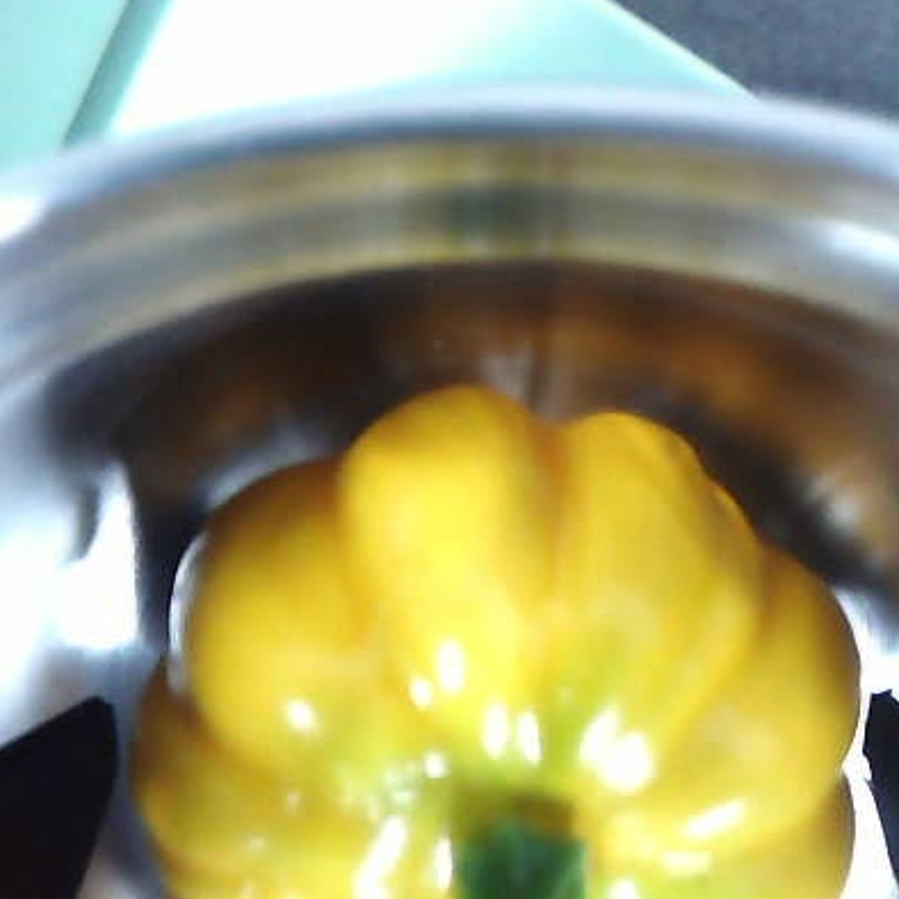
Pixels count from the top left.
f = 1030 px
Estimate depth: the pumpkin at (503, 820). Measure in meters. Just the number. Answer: 0.096
